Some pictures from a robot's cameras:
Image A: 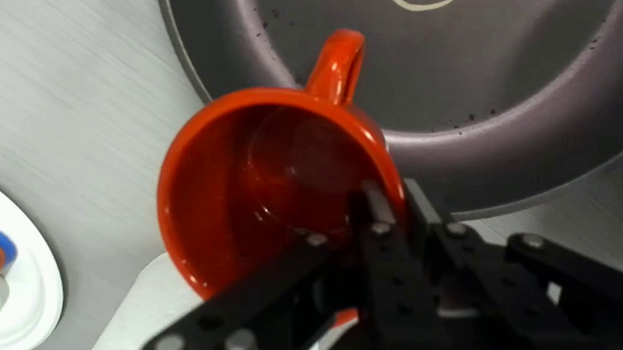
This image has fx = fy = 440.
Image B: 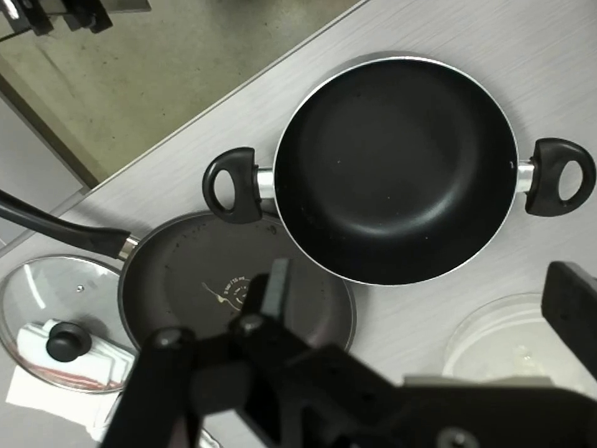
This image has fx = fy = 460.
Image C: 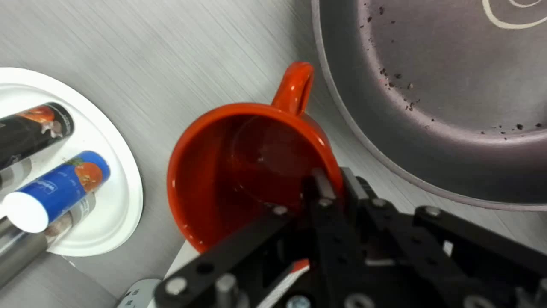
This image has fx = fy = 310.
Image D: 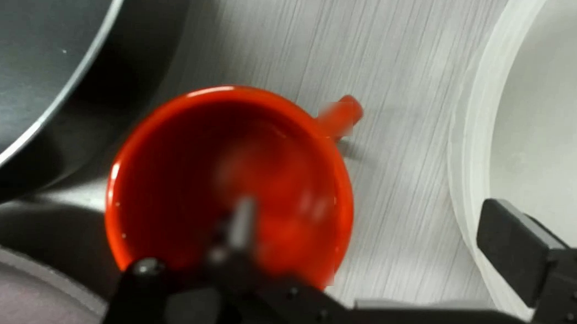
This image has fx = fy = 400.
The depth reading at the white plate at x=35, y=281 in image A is 15 in.
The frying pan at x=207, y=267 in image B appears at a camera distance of 25 in.
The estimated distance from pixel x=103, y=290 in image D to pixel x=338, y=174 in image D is 6 in.
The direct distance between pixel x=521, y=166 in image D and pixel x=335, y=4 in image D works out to 5 in.
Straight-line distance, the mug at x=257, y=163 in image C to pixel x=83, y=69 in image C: 8 in.
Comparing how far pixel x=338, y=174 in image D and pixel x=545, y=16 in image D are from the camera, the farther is pixel x=545, y=16 in image D.
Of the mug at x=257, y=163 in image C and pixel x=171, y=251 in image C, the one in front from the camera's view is the mug at x=257, y=163 in image C.
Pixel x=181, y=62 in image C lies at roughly 11 in from the camera.
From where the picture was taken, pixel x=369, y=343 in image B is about 27 in away.
